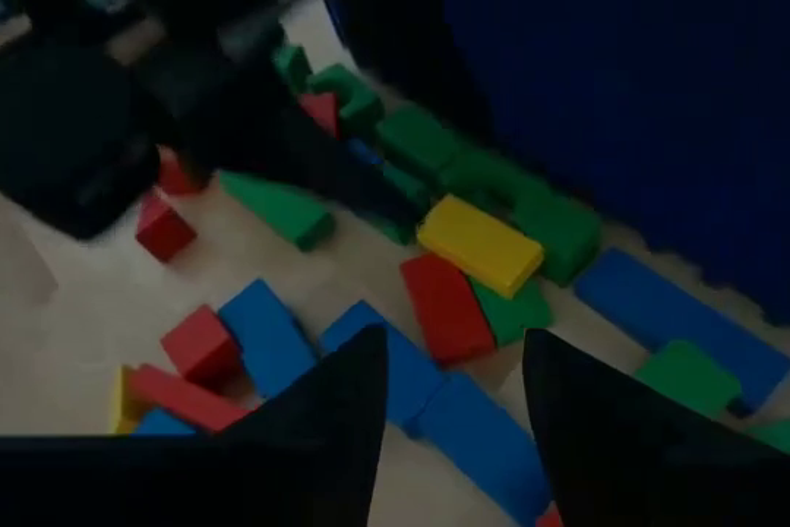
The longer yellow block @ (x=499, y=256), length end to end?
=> 0.063 meters.
